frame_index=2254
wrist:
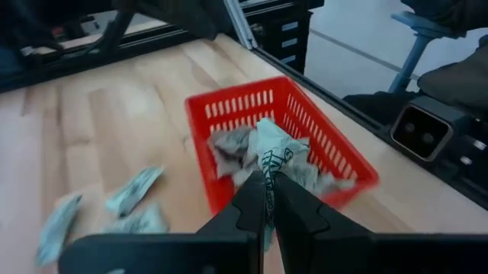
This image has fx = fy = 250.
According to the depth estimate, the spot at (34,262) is 19.2 cm from the camera.
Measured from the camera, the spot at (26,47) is 39.3 cm away.
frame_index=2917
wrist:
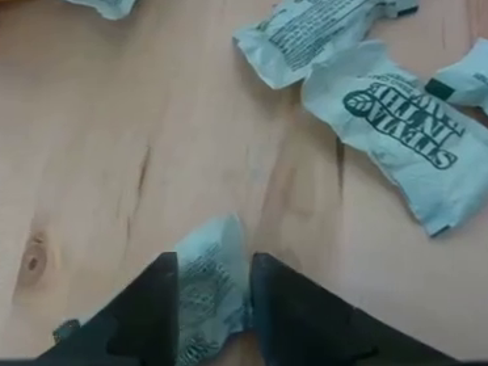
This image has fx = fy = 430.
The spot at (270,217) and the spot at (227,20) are 6.7 cm apart.
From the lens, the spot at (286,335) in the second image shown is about 8.1 cm away.
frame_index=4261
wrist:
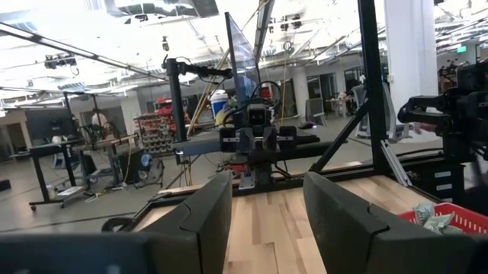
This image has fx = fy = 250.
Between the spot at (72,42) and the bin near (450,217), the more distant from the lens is the spot at (72,42).
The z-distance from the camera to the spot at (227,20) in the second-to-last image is 14.0 cm.
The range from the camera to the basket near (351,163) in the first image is 18.4 cm.
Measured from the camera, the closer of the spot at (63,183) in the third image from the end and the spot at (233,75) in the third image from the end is the spot at (63,183) in the third image from the end.
